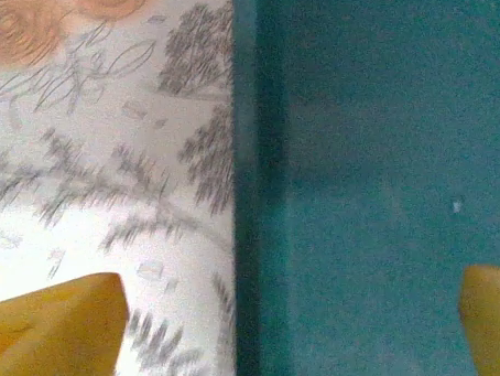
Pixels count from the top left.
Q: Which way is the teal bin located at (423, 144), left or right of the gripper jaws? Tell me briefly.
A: To center on the teal bin located at (423, 144), the arm must translate right.
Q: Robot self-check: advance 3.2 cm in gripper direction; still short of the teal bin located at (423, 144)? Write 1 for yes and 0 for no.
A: 1
